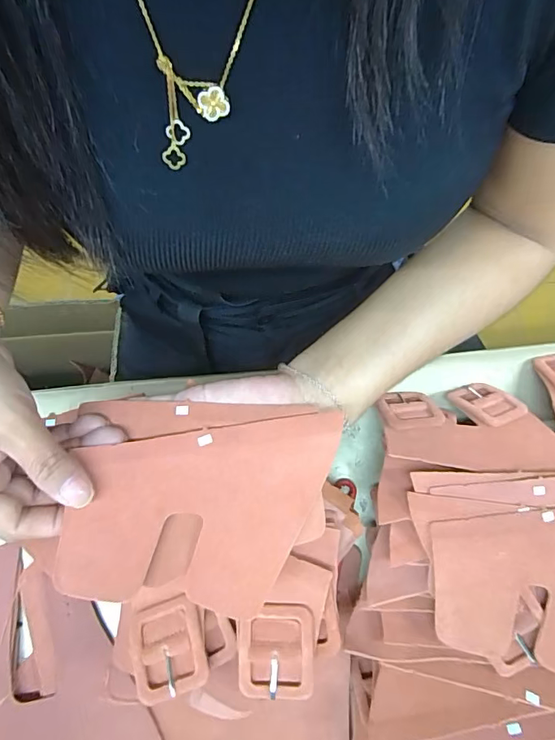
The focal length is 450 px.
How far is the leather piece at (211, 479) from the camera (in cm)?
24.8
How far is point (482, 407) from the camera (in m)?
0.374
